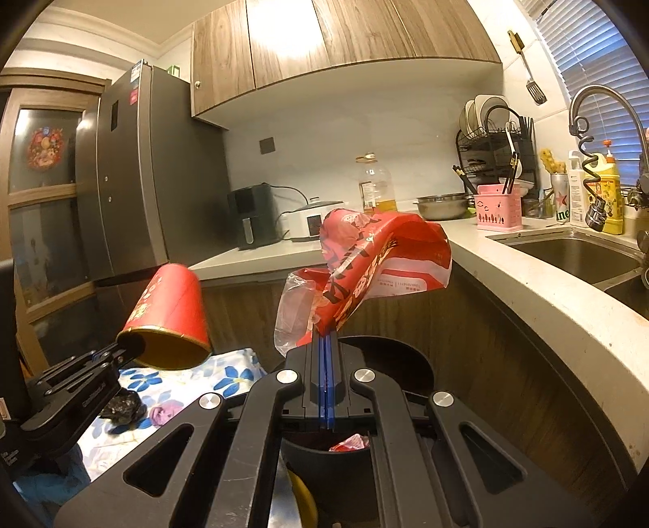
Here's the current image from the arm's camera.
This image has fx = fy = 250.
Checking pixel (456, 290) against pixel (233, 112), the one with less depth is pixel (456, 290).
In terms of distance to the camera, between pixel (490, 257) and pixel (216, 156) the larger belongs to pixel (216, 156).
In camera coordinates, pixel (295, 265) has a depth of 82 cm.
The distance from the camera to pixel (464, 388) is 56 cm.
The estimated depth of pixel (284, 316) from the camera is 15 cm.
